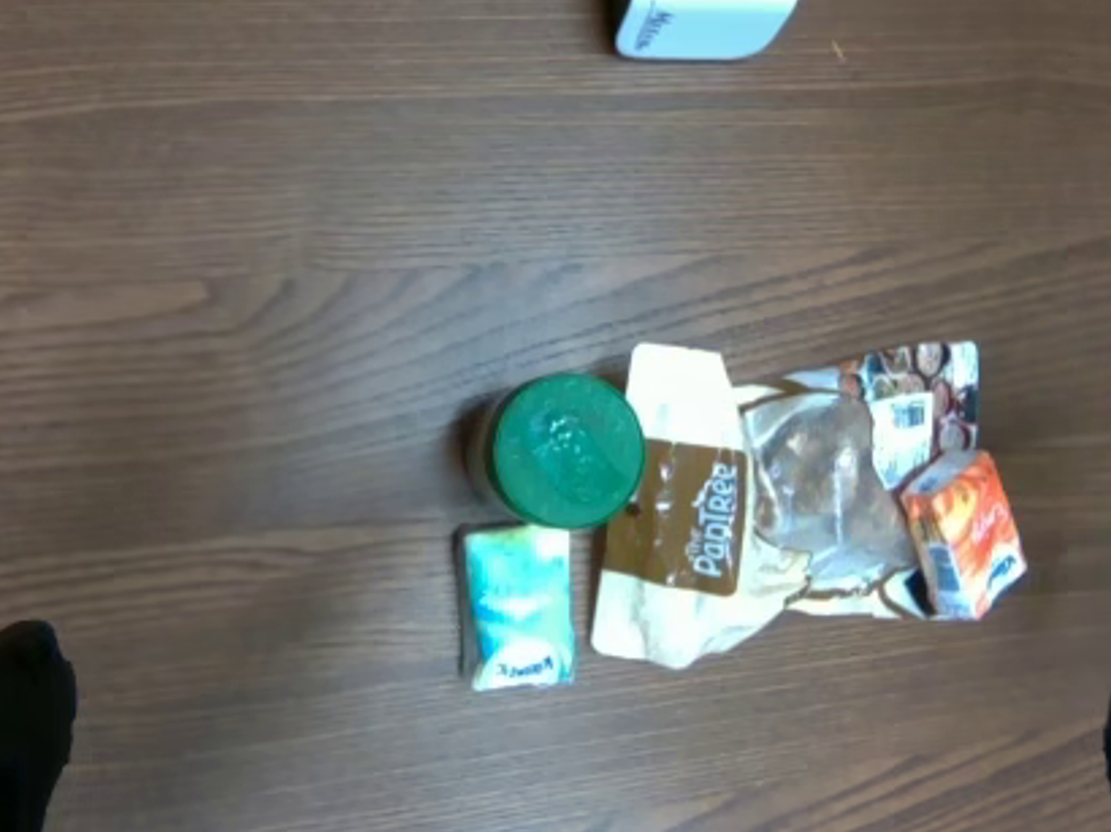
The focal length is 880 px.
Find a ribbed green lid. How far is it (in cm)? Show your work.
Position in the image: (567, 437)
Edges: (491, 451), (643, 451)
Apparent size = 643 - 491 = 152 px
Real size ~ 6.5 cm
Depth = focal length * real size / apparent size = 880 * 6.5 / 152 = 37.6 cm
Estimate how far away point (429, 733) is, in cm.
42.9
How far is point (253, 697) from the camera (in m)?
0.413
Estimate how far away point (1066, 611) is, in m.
0.515
